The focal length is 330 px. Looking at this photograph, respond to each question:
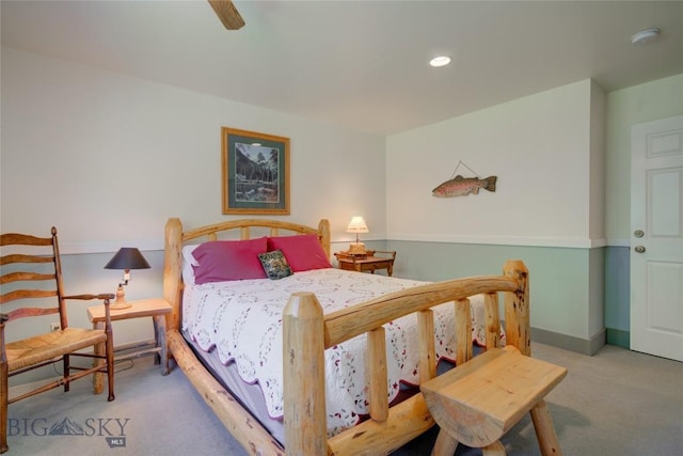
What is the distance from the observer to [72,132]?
2516 mm

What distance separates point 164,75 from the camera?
8.97ft

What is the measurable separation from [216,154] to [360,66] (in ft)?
5.25

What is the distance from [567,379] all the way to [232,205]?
321 cm

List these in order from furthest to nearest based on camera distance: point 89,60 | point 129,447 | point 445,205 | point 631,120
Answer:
point 445,205 > point 631,120 > point 89,60 > point 129,447

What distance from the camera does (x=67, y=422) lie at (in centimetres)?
189

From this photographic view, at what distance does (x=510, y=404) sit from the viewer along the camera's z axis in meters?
1.15

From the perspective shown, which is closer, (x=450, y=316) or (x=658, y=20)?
(x=450, y=316)

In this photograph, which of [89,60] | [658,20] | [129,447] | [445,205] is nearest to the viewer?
[129,447]

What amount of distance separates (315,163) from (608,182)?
301cm

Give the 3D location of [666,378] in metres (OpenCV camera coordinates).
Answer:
(2.40, 1.11, 2.42)

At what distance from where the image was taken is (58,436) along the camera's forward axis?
1770 millimetres

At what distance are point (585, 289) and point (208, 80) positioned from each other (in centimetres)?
379

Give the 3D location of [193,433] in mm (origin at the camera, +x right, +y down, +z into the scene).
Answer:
(-815, 1130, 1803)

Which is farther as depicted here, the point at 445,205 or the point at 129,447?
the point at 445,205

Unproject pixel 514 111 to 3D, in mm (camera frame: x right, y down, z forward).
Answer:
(1774, -1190, 3344)

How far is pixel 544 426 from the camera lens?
1.49 meters

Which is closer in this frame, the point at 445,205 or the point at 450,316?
the point at 450,316

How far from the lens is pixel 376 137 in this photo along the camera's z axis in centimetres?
457

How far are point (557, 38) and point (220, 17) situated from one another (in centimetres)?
219

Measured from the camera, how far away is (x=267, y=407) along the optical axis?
137cm

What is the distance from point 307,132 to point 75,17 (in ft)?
7.38

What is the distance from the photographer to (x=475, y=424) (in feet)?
3.74
